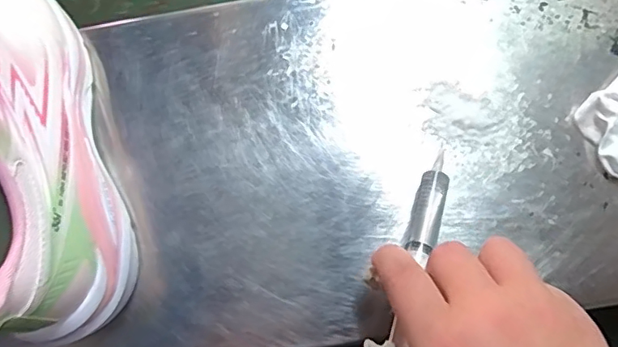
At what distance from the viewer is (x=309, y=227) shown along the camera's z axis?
0.331 metres

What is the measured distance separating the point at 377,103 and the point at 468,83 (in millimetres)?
59

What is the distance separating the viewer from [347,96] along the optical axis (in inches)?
13.74

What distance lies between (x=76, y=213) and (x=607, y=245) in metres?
0.307

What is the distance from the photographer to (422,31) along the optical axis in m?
0.355

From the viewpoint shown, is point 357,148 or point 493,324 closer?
point 493,324

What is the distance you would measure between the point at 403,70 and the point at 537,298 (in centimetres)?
16.9

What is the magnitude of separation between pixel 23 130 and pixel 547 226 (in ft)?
0.995

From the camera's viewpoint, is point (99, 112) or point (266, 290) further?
point (99, 112)

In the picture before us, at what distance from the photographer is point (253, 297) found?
12.80 inches

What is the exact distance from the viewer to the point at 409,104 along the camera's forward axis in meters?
0.344

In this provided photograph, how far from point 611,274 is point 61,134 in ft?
1.082

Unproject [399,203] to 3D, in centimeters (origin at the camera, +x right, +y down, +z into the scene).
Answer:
(5.6, 1.8, 33.1)

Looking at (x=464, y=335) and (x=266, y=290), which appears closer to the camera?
(x=464, y=335)

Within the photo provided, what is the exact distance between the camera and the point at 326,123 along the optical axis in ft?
1.135

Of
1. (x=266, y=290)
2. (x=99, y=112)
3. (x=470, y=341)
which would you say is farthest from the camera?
(x=99, y=112)

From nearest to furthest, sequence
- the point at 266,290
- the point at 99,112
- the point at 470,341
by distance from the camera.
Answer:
1. the point at 470,341
2. the point at 266,290
3. the point at 99,112

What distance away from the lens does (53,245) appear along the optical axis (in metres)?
0.258

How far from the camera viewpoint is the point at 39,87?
11.79 inches

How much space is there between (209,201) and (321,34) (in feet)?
0.441

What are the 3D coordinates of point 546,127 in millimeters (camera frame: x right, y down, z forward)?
(149, -29, 337)

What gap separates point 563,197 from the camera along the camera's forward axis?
0.330 metres

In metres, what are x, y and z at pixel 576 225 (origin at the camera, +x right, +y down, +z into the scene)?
(0.162, 0.031, 0.327)
